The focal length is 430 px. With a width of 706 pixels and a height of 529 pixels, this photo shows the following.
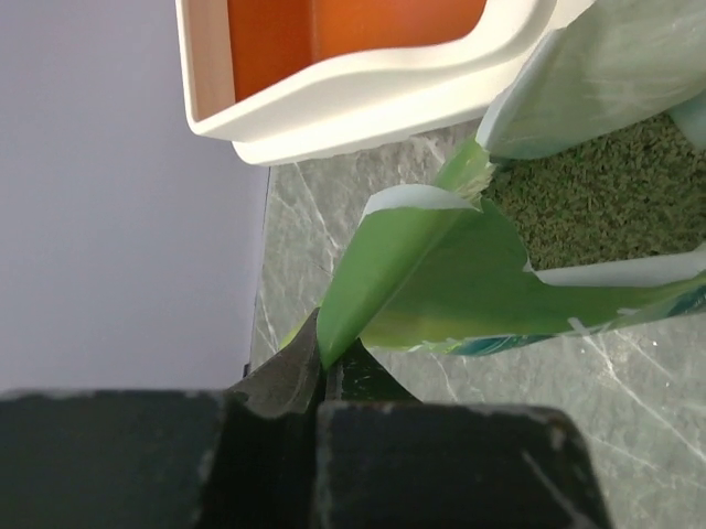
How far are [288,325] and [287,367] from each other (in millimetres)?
569

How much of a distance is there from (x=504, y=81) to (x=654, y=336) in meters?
0.211

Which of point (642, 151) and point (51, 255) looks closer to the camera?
point (642, 151)

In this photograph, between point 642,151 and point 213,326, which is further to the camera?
point 213,326

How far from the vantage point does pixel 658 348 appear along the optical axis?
0.304 meters

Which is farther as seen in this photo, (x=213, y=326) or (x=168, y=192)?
(x=213, y=326)

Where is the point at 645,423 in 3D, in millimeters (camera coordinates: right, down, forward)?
(218, 116, 316)

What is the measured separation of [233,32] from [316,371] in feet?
1.567

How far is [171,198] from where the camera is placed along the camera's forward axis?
57.1cm

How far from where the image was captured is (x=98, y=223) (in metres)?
0.522

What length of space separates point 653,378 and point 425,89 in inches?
10.29

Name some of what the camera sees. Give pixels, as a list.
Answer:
- bag [441, 276]

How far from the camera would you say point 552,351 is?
1.182 feet

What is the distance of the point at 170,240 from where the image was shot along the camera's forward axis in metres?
0.593

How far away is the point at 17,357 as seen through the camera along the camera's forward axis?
1.715ft

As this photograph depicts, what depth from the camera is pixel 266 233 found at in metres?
0.664

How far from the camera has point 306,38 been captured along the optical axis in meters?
0.513

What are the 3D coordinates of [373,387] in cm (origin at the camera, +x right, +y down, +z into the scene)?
(0.4, 2.3, 8.2)
